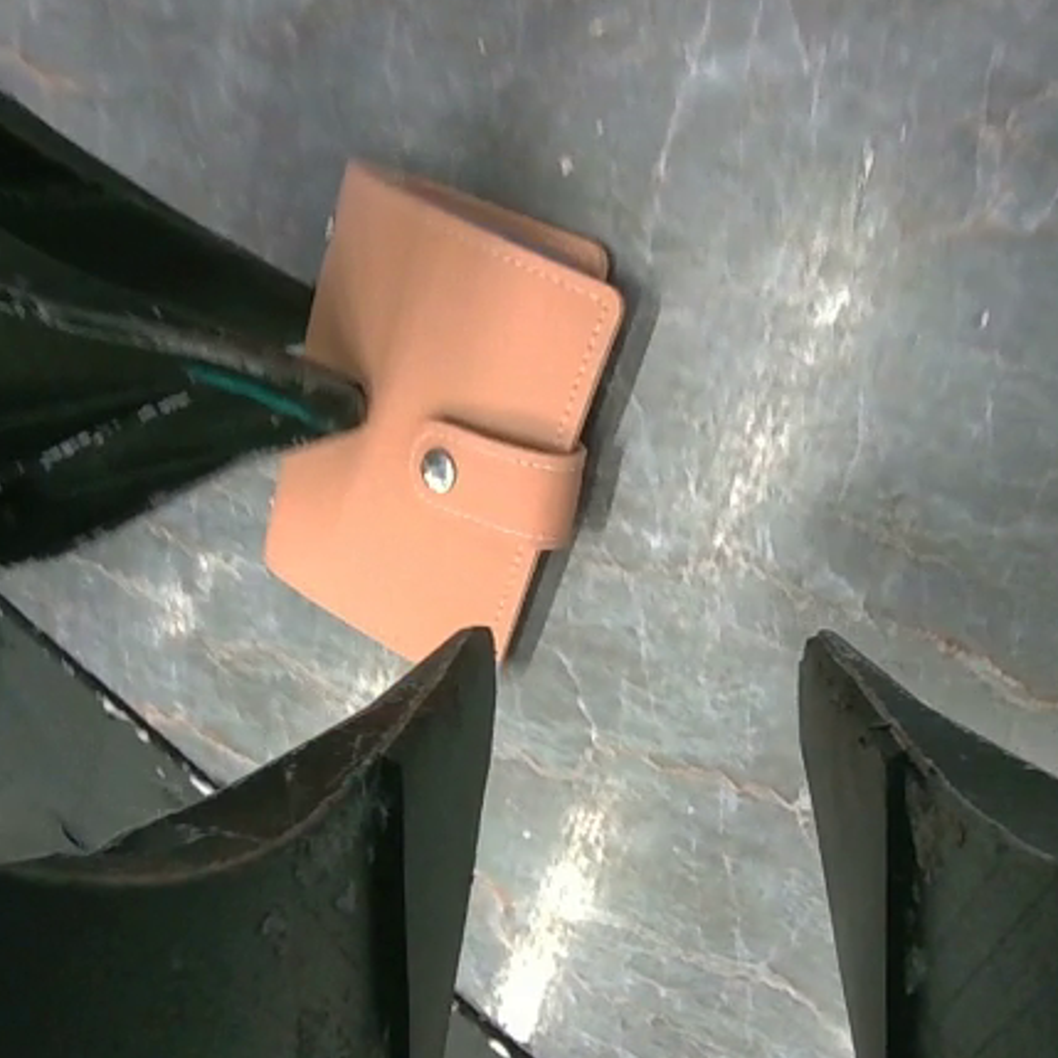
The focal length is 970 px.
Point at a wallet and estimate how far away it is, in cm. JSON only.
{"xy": [472, 311], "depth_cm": 20.7}
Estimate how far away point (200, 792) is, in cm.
31.4
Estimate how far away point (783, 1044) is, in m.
0.225
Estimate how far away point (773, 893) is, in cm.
21.9
